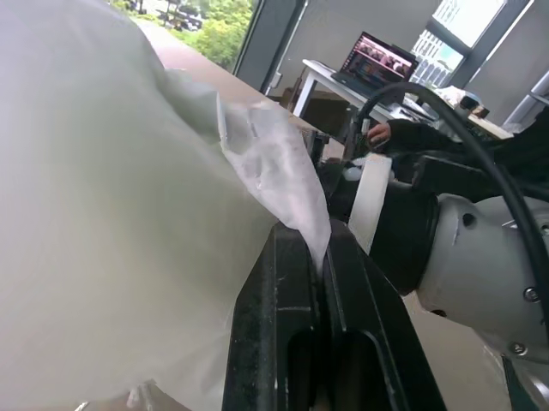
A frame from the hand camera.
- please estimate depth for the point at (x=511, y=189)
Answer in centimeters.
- 11.7 centimeters
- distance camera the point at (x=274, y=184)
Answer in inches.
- 3.4 inches
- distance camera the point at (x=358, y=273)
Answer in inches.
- 2.6 inches
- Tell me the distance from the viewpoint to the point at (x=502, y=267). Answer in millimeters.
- 130 millimeters
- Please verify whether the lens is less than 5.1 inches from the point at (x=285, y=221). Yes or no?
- Yes
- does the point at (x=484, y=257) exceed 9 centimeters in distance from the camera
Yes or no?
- Yes
